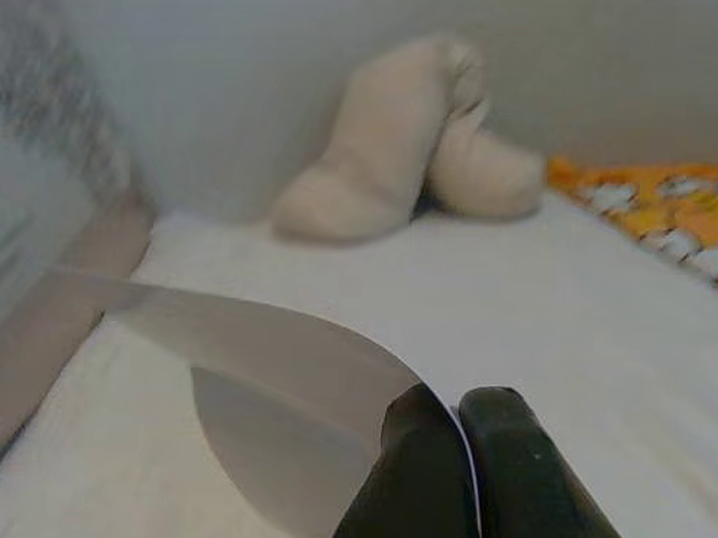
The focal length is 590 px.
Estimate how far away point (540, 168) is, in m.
0.962
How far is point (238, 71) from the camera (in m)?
0.955
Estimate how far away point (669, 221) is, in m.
0.932
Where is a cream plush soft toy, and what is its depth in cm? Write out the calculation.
Location: (416, 106)
Opposite edges: (388, 54), (411, 211)
Span in the image = √((411 - 388)² + (211 - 54)²) = 159 px
Actual span ≈ 24.9 cm
Depth = focal length · actual span / span in the image = 590 · 24.9 / 159 = 92.4 cm
